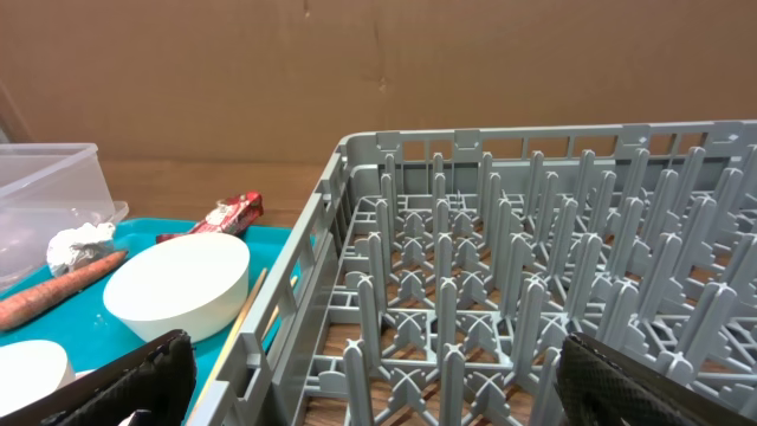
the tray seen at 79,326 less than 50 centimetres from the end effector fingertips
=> yes
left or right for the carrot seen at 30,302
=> left
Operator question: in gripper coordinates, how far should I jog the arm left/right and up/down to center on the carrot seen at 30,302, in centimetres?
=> left by 32.5 centimetres and down by 15.4 centimetres
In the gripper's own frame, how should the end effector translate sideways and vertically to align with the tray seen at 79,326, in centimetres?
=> left by 27.4 centimetres and down by 17.1 centimetres
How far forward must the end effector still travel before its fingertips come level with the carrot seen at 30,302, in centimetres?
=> 21.4 centimetres
